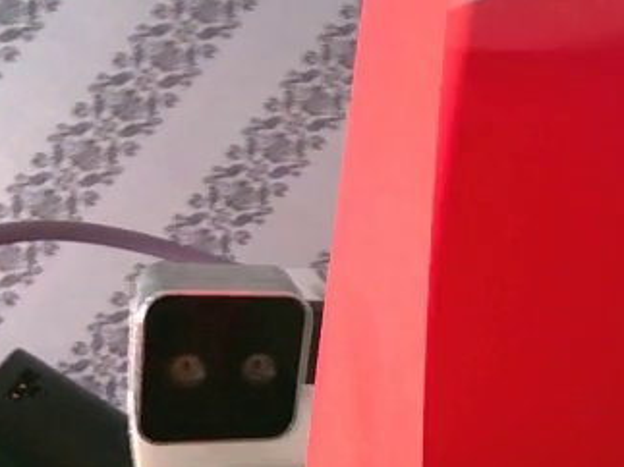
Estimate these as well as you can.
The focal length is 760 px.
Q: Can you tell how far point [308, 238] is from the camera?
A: approximately 76.0 centimeters
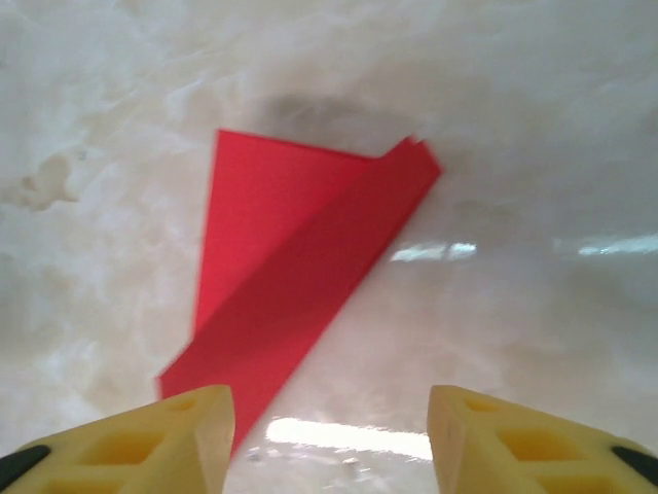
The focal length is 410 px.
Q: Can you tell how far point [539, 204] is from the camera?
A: approximately 12.8 centimeters
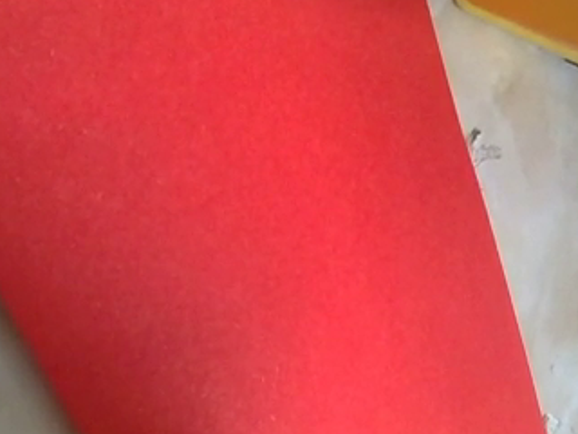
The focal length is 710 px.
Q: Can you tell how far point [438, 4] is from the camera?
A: approximately 14.0 centimeters
